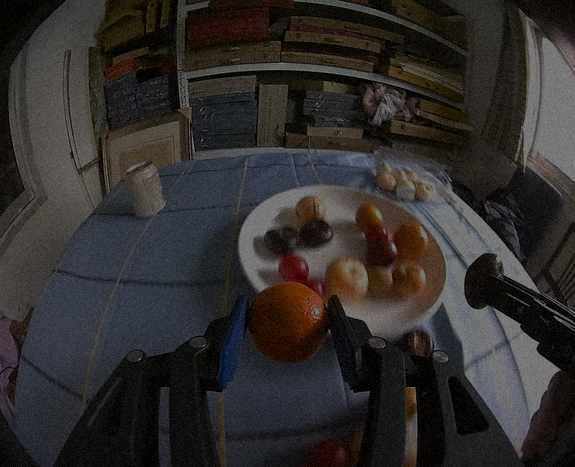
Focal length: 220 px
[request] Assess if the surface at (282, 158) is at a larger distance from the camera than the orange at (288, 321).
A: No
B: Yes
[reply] B
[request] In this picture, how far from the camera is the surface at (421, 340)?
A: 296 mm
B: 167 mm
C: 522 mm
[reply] B
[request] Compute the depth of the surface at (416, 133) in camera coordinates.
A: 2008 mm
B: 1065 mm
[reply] B
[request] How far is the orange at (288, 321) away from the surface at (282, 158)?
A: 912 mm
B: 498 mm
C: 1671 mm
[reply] B
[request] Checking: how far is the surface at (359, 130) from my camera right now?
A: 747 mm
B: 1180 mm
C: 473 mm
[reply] B
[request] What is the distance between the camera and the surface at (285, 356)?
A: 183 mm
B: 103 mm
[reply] B
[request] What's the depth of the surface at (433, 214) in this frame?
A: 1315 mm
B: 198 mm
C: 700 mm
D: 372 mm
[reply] D
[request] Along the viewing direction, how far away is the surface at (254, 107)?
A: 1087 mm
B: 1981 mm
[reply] A
